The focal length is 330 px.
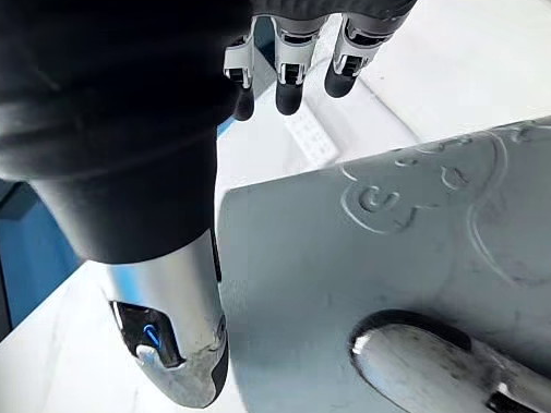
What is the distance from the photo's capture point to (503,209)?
0.092 metres

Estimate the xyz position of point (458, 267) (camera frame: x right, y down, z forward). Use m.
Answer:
(0.047, 0.016, 0.091)

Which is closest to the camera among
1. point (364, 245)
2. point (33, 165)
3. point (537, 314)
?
point (33, 165)

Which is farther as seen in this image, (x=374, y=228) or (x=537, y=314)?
(x=374, y=228)

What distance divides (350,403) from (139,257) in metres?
0.073

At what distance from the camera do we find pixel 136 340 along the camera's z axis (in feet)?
0.231

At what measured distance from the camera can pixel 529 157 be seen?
0.309 feet

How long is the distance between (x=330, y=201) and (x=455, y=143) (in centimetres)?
3.8

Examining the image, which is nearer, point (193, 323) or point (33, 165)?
point (33, 165)

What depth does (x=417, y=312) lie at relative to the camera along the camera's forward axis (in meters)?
0.090

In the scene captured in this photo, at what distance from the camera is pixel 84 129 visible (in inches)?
1.78

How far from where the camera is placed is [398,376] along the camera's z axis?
8.8 cm

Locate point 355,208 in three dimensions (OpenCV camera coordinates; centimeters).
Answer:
(2.2, 0.1, 9.4)

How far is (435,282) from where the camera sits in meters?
0.091

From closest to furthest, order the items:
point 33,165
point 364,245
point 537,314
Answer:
point 33,165, point 537,314, point 364,245

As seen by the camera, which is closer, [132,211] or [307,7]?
[132,211]

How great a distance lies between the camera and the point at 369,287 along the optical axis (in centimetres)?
9.2

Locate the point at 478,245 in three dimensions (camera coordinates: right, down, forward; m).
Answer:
(0.052, 0.010, 0.092)

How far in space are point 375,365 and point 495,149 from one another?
6.6 cm

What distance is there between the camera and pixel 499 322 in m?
0.069

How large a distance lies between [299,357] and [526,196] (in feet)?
0.242

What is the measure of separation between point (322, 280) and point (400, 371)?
0.029 metres
